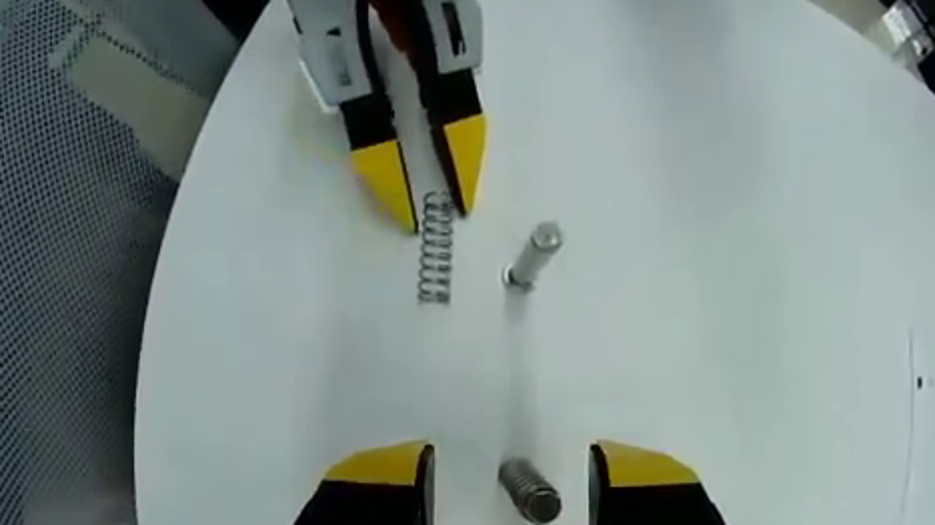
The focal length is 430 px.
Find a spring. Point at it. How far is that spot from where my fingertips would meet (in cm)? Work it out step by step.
Where the fingertips would meet: pixel (509, 458), depth ≈ 12.5 cm
Spring: pixel (437, 209), depth ≈ 21.1 cm
Ahead = object depth − fingertip depth = 21.1 − 12.5 = 8.6 cm
Right of the fingertips ≈ -3.4 cm
Down from the fingertips ≈ -8.9 cm
Distance = √(ahead² + right² + down²) = √(8.6² + (-3.4)² + (-8.9)²) = 12.8 cm
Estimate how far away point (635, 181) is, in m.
0.234
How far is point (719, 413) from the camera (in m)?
0.198
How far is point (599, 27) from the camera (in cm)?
27.4
